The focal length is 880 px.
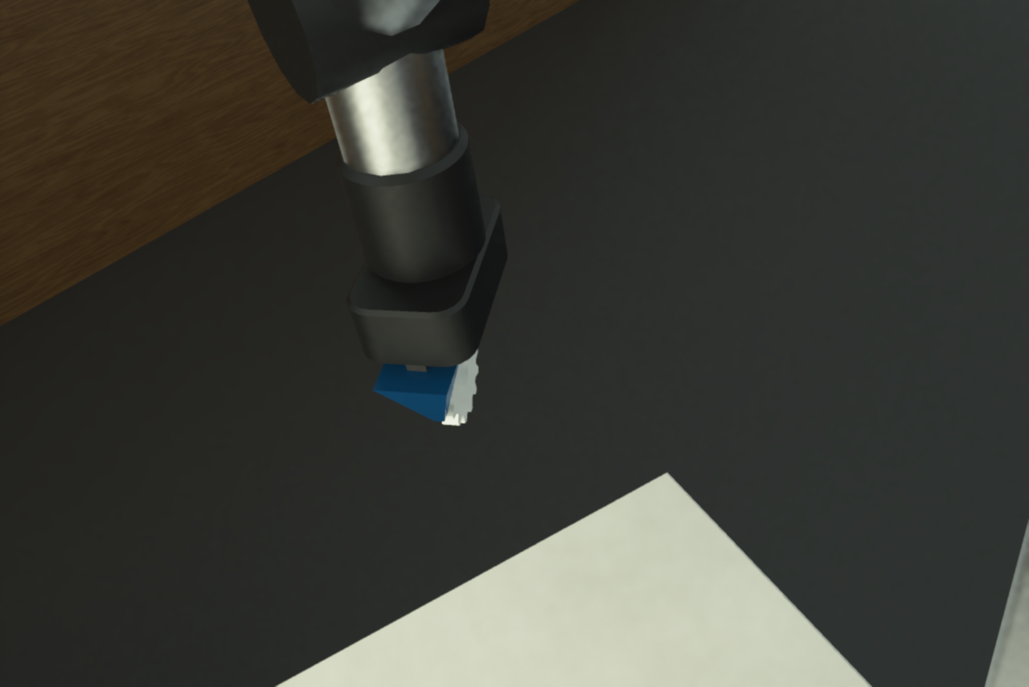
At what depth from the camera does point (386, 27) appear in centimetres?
31.0

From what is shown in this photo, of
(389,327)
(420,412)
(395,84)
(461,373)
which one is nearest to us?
(395,84)

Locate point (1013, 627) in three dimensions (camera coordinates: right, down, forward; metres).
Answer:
(0.086, 0.049, 0.150)

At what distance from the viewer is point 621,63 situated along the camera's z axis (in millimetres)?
3089

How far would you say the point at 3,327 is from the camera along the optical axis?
8.114ft

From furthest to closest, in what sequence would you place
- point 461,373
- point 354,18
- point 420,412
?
1. point 461,373
2. point 420,412
3. point 354,18

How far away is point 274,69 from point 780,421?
6.555 ft

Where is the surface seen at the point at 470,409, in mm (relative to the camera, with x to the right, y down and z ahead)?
(-25, 38, 501)

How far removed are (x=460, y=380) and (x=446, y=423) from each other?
0.025 meters

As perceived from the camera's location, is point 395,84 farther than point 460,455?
No

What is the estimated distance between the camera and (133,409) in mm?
2065

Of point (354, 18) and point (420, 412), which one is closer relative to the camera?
point (354, 18)

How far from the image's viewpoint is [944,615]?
51.27 inches

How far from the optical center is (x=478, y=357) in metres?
1.974

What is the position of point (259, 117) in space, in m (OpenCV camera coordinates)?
(-0.824, -0.728, 2.826)

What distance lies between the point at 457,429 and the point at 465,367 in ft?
4.359

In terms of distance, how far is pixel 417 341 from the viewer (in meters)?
0.402

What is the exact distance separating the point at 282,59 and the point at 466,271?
0.122 meters

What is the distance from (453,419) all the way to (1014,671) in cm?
34.0

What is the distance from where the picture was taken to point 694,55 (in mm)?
3026

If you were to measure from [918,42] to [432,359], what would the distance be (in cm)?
288.0

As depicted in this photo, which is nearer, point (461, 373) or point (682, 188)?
point (461, 373)

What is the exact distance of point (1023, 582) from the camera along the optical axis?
144mm
